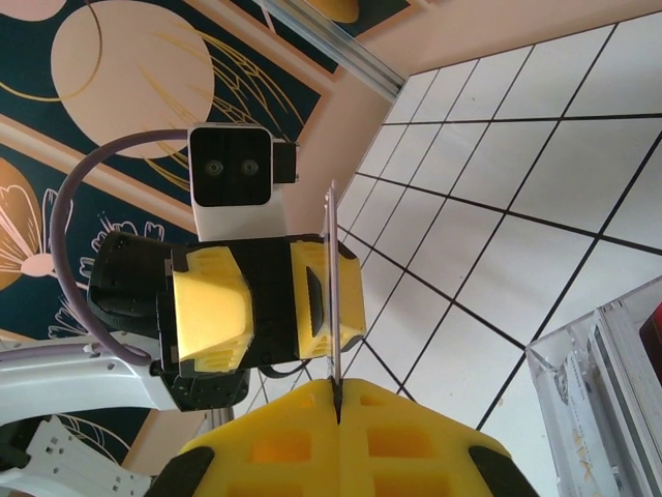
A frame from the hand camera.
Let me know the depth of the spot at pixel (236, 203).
21.7 cm
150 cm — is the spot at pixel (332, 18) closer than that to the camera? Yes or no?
yes
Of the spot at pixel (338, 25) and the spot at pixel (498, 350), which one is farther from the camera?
the spot at pixel (338, 25)
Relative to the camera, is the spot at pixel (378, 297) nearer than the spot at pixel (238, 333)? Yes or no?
no
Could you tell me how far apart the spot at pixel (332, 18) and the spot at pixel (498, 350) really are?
63.1 cm
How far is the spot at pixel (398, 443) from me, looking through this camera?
7.1 cm
